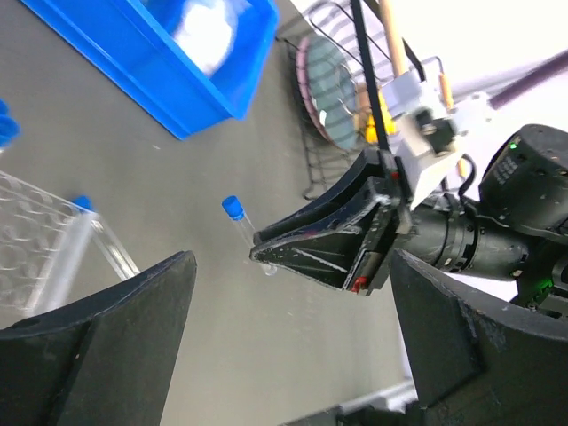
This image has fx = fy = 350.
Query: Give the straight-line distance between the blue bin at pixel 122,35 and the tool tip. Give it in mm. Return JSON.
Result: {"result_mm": 244}
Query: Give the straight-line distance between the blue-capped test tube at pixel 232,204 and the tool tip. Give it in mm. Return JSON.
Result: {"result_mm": 121}
